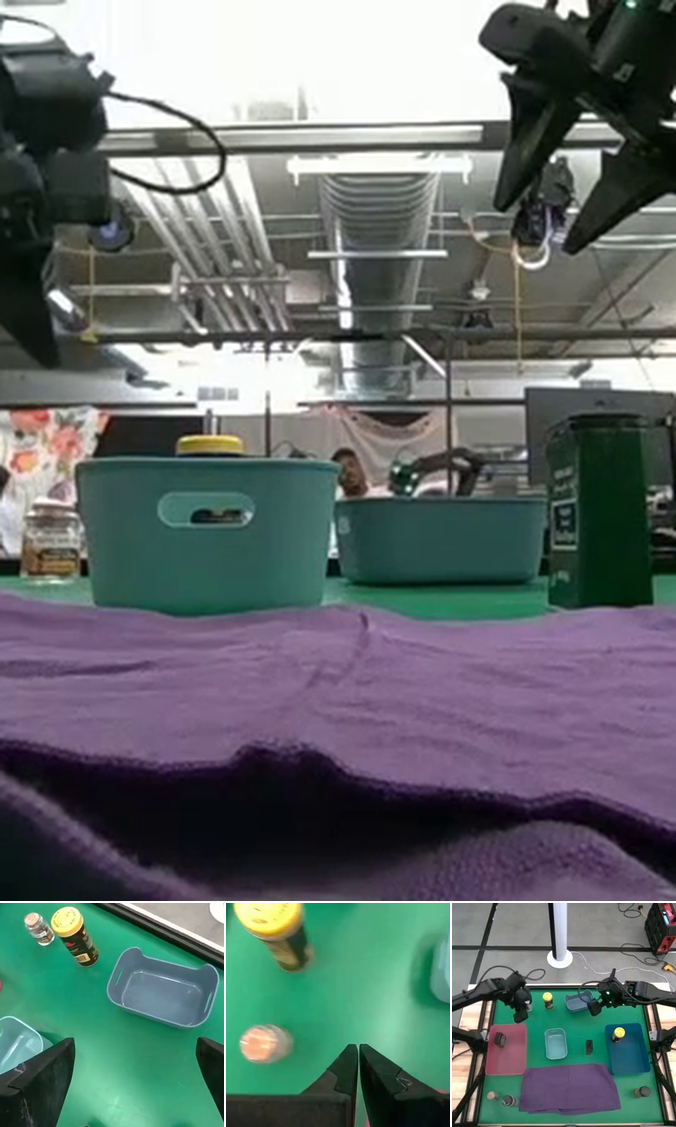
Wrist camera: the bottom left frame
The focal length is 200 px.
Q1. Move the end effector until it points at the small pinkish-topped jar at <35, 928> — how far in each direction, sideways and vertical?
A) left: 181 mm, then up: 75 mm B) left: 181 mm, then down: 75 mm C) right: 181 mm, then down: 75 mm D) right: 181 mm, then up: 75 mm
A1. A) left: 181 mm, then up: 75 mm

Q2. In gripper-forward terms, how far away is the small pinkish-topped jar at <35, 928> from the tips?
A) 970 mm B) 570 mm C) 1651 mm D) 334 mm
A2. D) 334 mm

